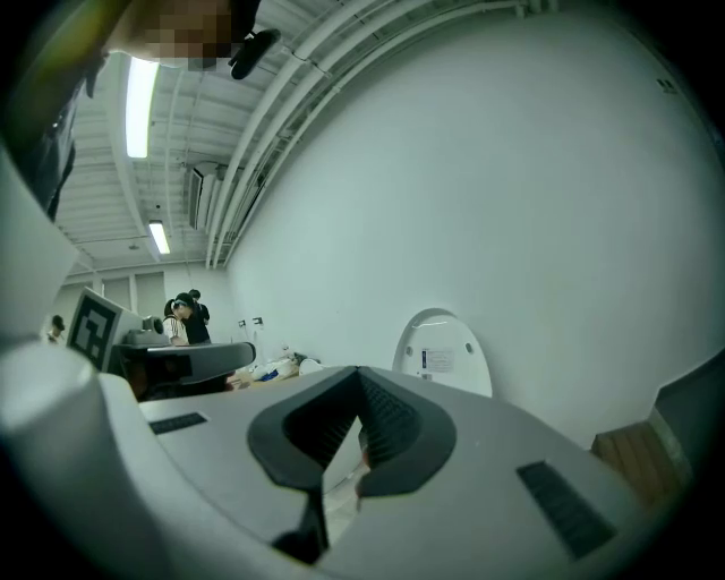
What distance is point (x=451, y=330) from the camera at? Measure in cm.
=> I'd estimate 66.5 centimetres.
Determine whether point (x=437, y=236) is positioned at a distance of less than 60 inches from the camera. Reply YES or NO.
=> YES.
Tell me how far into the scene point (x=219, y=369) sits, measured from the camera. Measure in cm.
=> It's roughly 11.5 centimetres from the lens.
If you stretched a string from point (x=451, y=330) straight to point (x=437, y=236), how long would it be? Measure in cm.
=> They're about 42.1 centimetres apart.
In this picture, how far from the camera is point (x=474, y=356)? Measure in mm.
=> Somewhere near 581 millimetres.
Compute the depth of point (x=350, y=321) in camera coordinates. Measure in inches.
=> About 44.2 inches from the camera.
